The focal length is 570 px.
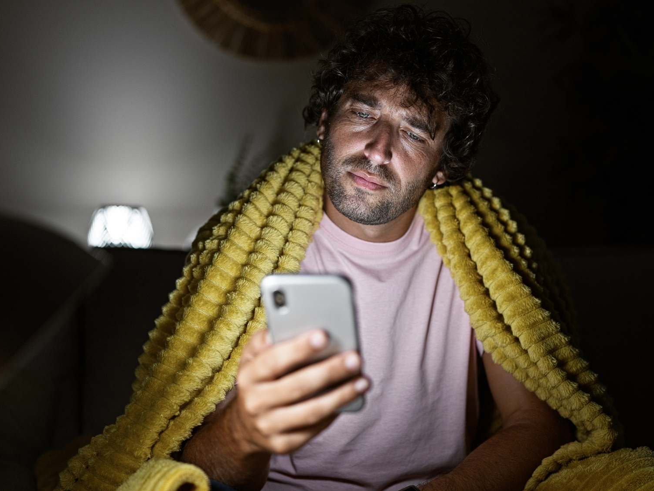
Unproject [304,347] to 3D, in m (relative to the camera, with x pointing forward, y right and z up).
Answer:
(0.58, -0.02, -0.10)

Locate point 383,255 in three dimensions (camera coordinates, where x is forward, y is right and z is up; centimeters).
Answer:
(125, 12, -2)

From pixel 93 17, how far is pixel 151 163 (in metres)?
0.70

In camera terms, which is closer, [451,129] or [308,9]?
[451,129]

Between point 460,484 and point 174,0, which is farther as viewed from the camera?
point 174,0

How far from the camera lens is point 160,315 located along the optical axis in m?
1.45

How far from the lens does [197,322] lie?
105cm

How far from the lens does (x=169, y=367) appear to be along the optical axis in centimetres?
104

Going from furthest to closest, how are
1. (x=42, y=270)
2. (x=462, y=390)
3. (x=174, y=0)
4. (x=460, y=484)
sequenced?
1. (x=174, y=0)
2. (x=462, y=390)
3. (x=460, y=484)
4. (x=42, y=270)

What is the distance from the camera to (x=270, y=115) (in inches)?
109

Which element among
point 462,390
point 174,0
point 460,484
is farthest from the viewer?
point 174,0

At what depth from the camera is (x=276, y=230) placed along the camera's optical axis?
1.14 metres

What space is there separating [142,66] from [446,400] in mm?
2176

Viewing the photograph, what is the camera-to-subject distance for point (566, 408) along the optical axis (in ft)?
3.60

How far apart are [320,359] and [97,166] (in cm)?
239

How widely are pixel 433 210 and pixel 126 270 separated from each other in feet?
2.65

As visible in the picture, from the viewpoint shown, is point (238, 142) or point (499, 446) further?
point (238, 142)

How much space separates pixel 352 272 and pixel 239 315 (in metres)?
0.29

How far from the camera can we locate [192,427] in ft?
3.31

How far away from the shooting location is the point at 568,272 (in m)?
1.59

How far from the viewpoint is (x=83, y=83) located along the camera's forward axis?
2.65 metres

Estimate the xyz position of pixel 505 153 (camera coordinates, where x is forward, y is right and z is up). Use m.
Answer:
(2.84, 0.90, 0.46)

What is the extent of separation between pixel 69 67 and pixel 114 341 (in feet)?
5.65
